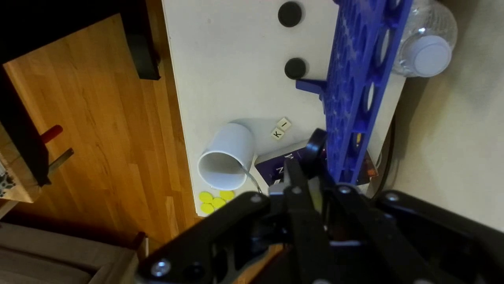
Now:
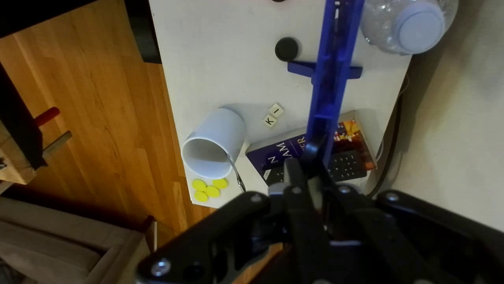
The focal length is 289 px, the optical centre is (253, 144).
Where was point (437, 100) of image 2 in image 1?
[430, 112]
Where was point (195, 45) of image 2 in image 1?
[209, 65]
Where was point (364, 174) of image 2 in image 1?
[367, 181]
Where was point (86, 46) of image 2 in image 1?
[79, 64]
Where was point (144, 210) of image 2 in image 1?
[135, 226]
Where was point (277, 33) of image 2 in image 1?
[286, 54]
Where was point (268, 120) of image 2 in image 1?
[276, 133]
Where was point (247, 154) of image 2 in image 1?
[256, 165]
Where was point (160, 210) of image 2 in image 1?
[151, 225]
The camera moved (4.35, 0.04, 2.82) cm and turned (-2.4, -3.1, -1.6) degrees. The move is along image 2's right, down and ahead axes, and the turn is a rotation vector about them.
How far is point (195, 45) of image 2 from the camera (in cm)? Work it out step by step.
In image 1: (209, 65)
Lens distortion: small
Without the rotation = (209, 65) rotated by (2.4, 3.1, 1.6) degrees = (227, 51)
Disparity in x = 227 - 195 = 32 px
Pixels from centre = 227 - 253 = -26 px
Depth = (focal length * move right - pixels from centre * move ahead) / disparity = (289 * 4.35 - (-26) * 2.82) / 32 = (1257.15 - (-73.32)) / 32 = 1330.47 / 32 = 41.6 cm
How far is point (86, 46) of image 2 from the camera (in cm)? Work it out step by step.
In image 1: (79, 64)
Lens distortion: small
Without the rotation = (79, 64) rotated by (2.4, 3.1, 1.6) degrees = (100, 49)
Disparity in x = 100 - 86 = 14 px
Pixels from centre = 100 - 253 = -153 px
Depth = (focal length * move right - pixels from centre * move ahead) / disparity = (289 * 4.35 - (-153) * 2.82) / 14 = (1257.15 - (-431.46)) / 14 = 1688.61 / 14 = 120.6 cm
